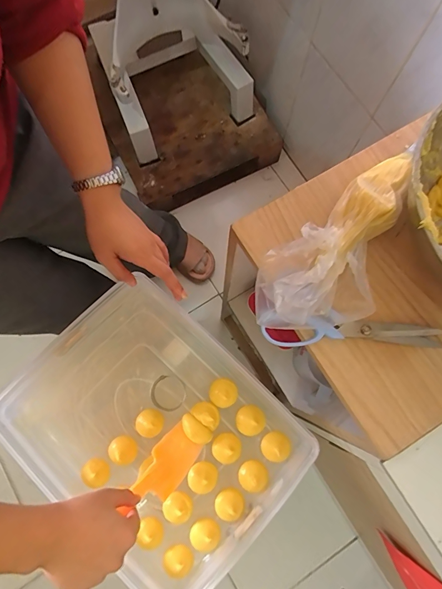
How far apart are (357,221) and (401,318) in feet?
0.386

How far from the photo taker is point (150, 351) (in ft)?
1.779

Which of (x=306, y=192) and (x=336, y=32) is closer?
(x=306, y=192)

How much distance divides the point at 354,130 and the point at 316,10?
271 millimetres

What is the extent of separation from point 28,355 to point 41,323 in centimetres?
47.1

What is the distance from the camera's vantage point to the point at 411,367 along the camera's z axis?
0.373m

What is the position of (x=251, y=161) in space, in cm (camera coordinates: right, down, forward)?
(9.8, -43.0, 113.4)

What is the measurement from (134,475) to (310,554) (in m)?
0.746

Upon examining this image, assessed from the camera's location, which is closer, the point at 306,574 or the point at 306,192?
the point at 306,192

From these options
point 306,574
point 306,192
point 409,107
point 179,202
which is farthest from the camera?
point 179,202

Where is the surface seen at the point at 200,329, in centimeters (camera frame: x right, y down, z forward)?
(-3.3, 5.5, 55.4)

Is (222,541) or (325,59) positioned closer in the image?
(222,541)

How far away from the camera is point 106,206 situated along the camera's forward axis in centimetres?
39.9

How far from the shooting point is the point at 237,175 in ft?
3.757

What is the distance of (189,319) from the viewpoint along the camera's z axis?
0.561m

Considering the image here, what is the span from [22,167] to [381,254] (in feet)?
1.444

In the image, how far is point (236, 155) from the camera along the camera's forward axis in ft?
3.679

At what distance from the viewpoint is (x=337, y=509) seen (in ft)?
3.206

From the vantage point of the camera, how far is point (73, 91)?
35.0cm

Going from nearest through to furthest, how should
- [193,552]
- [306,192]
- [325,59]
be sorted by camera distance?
1. [306,192]
2. [193,552]
3. [325,59]

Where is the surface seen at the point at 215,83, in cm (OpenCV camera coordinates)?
(-1.7, -68.8, 114.1)

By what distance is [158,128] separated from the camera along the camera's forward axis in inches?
44.24

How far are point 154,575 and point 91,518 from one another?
0.639 ft
